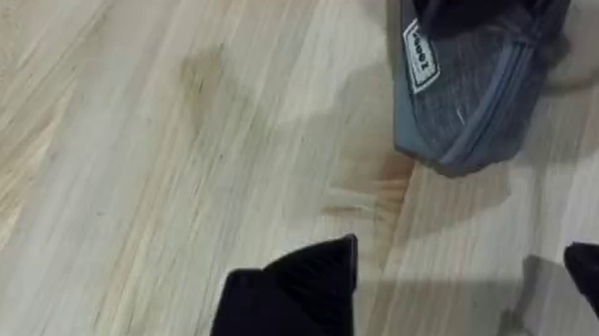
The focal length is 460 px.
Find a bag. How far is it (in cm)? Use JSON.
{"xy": [463, 99], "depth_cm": 22.3}
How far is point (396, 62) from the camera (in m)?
0.297
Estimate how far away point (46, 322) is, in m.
0.278
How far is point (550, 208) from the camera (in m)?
0.273
